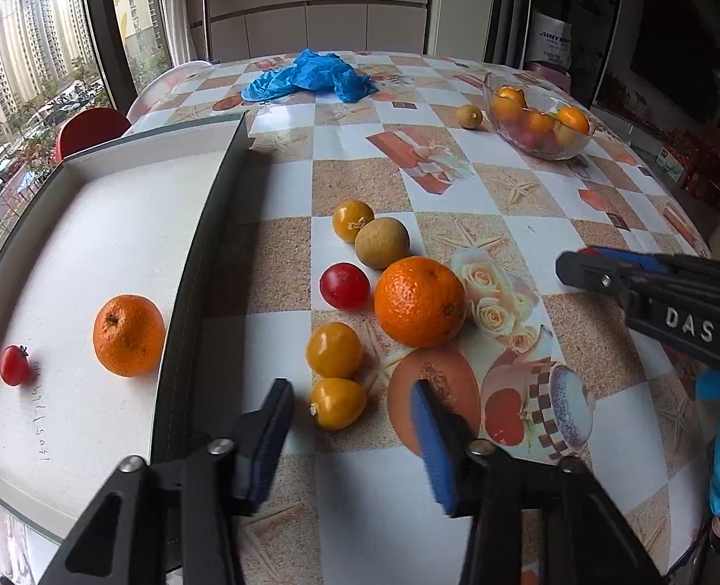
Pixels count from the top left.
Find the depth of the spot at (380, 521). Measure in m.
~0.094 metres

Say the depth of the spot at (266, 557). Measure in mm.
~83 millimetres

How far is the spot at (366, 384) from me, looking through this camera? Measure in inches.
~5.0 inches

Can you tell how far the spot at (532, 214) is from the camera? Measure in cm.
~19.6 centimetres

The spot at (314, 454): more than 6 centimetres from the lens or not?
Yep

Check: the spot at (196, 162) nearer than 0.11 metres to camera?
Nope

